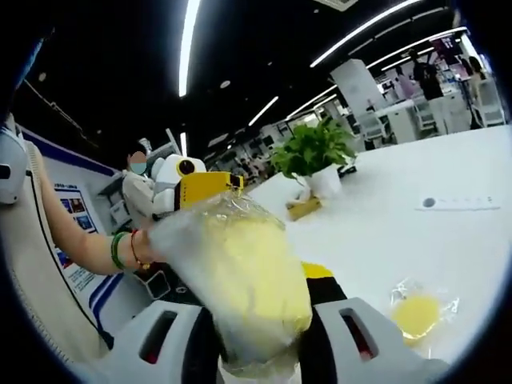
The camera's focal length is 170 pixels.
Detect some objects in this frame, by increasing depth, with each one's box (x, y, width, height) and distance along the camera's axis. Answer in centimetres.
- green potted plant: [271, 118, 84, 80], 59.3 cm
- small brown wooden block: [287, 197, 35, 25], 65.3 cm
- white office chair: [355, 111, 33, 37], 255.0 cm

